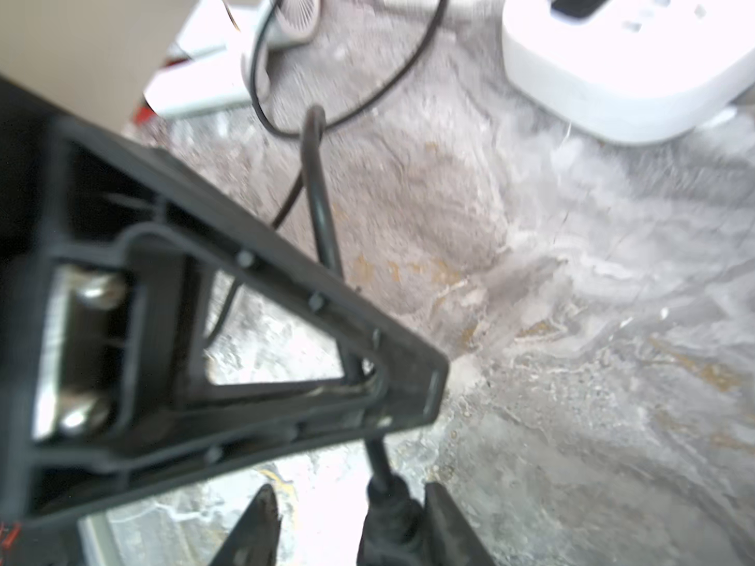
Prompt: Need to align with the white power strip at (640,70): what's my horizontal and vertical correction in millimetres?
Response: 104 millimeters to the right; 103 millimeters up

Prompt: how far do I still have to push forward to be even with the white power strip at (640,70)
(in millimetres)
Response: about 87 millimeters

